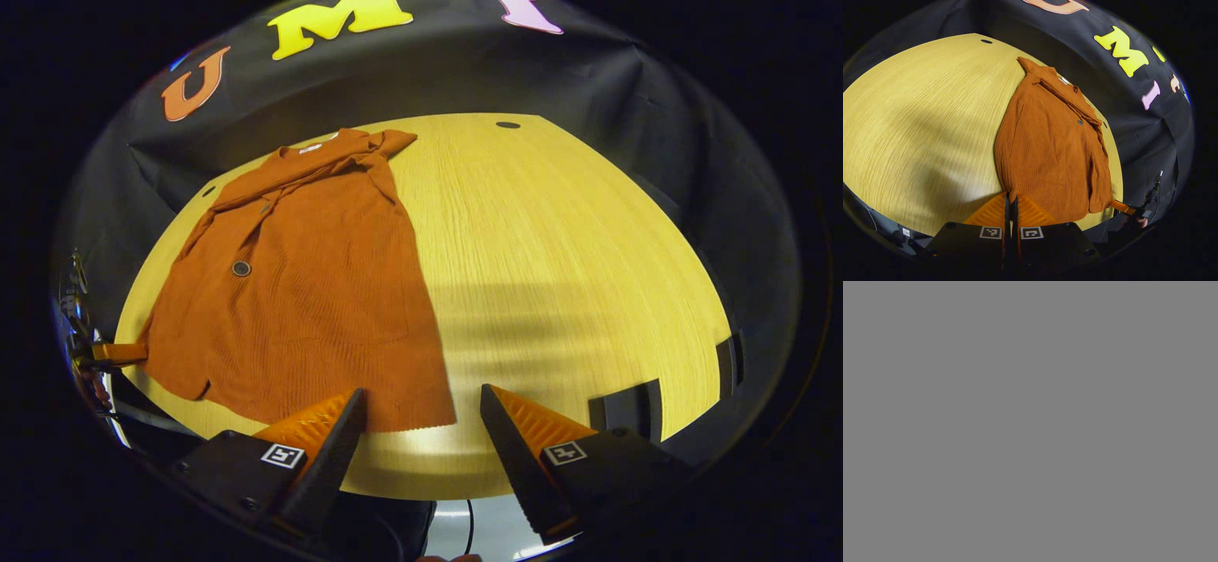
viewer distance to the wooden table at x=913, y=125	0.101 meters
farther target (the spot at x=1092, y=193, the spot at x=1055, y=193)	The spot at x=1092, y=193
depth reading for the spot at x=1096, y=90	0.628 meters
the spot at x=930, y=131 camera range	0.115 meters
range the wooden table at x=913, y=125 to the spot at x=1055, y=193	0.236 meters
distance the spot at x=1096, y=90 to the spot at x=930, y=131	0.802 meters
